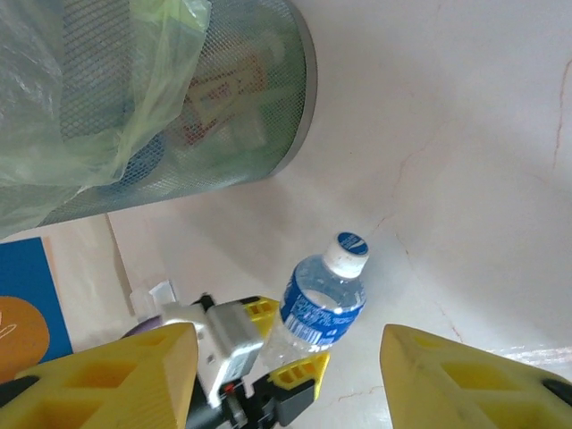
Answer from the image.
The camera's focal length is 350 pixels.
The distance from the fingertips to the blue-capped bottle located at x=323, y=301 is 7.4 inches.
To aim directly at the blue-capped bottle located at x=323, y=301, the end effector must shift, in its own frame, down.
